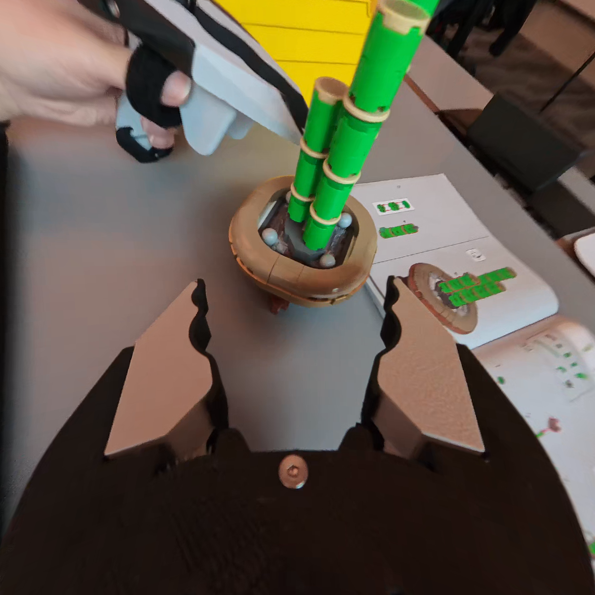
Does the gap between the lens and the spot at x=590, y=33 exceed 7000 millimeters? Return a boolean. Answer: False
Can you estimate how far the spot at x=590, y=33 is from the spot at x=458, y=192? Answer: 6368 millimeters or so.
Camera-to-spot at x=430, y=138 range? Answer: It's 345 millimeters away.
